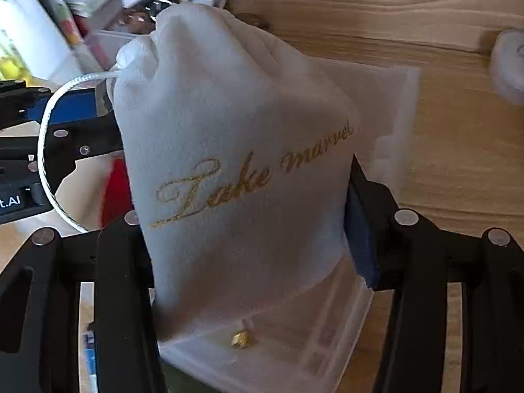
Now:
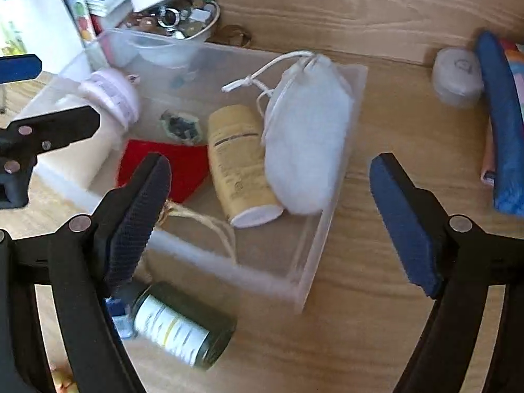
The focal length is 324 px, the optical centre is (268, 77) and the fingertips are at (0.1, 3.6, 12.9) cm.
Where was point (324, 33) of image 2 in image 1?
[358, 17]
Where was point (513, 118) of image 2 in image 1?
out of view
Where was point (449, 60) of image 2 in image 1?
[510, 47]
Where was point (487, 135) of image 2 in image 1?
out of view
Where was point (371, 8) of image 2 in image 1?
out of view
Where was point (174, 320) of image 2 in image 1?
out of view
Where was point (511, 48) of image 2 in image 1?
out of view
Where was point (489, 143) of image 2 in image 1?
out of view
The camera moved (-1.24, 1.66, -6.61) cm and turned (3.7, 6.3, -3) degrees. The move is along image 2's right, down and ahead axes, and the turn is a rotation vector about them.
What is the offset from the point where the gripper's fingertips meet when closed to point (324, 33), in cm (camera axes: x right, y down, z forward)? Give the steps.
Same point in image 1: (358, 17)
Lens distortion: too large to triangulate
Depth by eye: about 35.9 cm
Right of the camera = (x - centre x) * depth / focal length = (324 - 268) * 35.9 / 324 = 6.2 cm
Down from the camera = (y - centre y) * depth / focal length = (33 - 77) * 35.9 / 324 = -4.9 cm
Offset = (right, down, depth) - fingertips = (6.2, -4.9, 35.9) - (0.1, 3.6, 12.9) = (6.1, -8.5, 23.0) cm
Is that point where the fingertips would close? no
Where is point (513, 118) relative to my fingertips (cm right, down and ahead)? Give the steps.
Same point in image 1: out of view, so can't triangulate
Depth by eye: about 19.5 cm
Right of the camera: about 18.8 cm
Down from the camera: about 3.2 cm
Offset = (right, down, depth) - fingertips = (18.8, 3.2, 19.5) - (0.1, 3.6, 12.9) = (18.7, -0.4, 6.6) cm
Is that point where the fingertips would close? no
